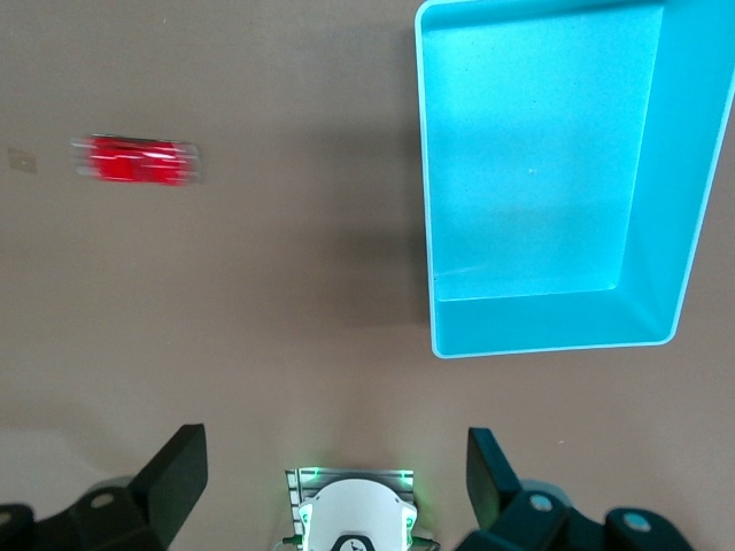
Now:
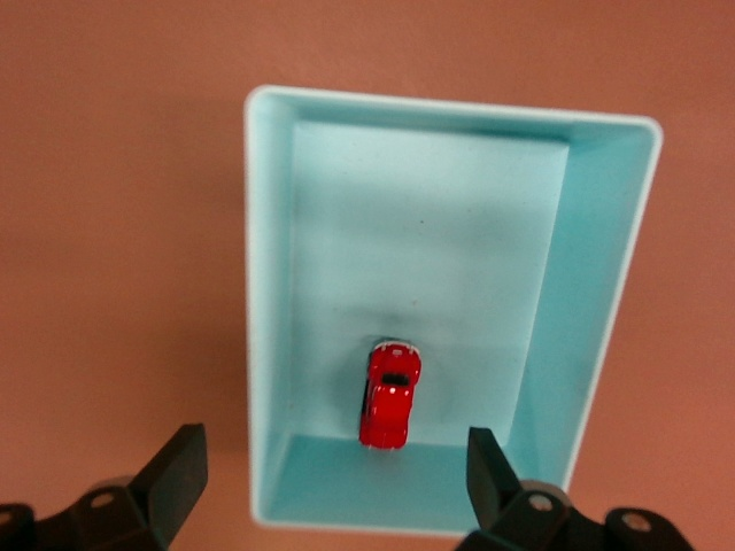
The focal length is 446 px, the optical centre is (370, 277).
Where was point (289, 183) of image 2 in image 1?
[423, 86]
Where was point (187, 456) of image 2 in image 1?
on the gripper
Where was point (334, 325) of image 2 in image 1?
[467, 203]
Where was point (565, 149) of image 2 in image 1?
[661, 9]
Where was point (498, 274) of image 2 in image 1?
[603, 136]
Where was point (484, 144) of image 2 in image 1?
[585, 20]
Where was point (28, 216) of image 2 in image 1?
[215, 154]
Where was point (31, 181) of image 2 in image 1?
[215, 125]
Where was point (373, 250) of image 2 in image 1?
[495, 134]
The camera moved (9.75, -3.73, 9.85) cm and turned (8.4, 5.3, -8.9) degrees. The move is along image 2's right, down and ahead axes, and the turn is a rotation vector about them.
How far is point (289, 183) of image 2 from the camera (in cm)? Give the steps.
Same point in image 1: (423, 86)
Lens distortion: small
Without the rotation = (423, 86) rotated by (-8.4, -5.3, 8.9) degrees = (402, 167)
Parallax in x = 402 - 289 = 113 px
Pixels from centre = 402 - 370 = 32 px
Depth = (focal length * move right - pixels from centre * move ahead) / parallax = (446 * 9.75 - 32 * 9.85) / 113 = (4348.5 - 315.2) / 113 = 4033.3 / 113 = 35.7 cm
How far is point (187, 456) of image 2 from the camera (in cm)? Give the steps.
Same point in image 1: it moves with the camera, so can't triangulate
Depth by eye ≈ 13.5 cm
